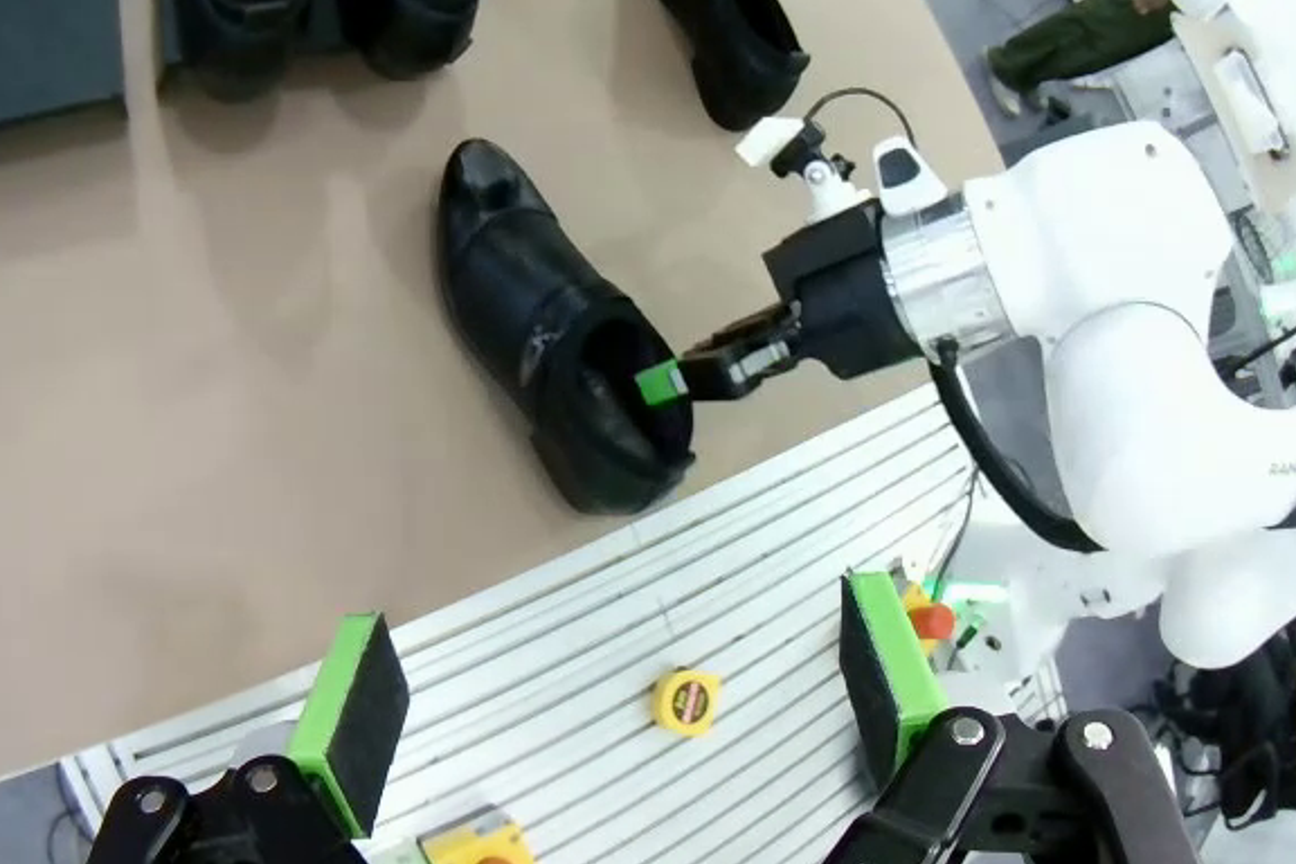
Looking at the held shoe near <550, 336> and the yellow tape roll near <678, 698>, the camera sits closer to the held shoe.
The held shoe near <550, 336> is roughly 4 inches across.
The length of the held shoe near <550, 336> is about 10 inches.
